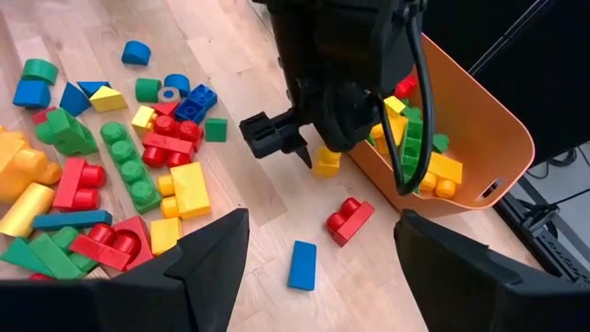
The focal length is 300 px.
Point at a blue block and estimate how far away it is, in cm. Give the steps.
Pixel: (301, 275)
Opposite edges: (300, 288), (307, 243)
Apparent size = √((307 − 300)² + (288 − 243)²) = 46 px
Physical size ≈ 5.6 cm
Depth = focal length × physical size ÷ apparent size = 300 × 5.6 ÷ 46 = 36.5 cm
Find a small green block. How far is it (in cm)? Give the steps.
Pixel: (216, 124)
Opposite edges: (216, 118), (216, 141)
Apparent size = 141 − 118 = 23 px
Physical size ≈ 3.4 cm
Depth = focal length × physical size ÷ apparent size = 300 × 3.4 ÷ 23 = 44.3 cm
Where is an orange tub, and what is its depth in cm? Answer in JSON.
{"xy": [472, 116], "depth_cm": 43.4}
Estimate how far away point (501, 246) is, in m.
0.455
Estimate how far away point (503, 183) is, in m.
0.376
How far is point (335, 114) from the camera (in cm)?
28.2
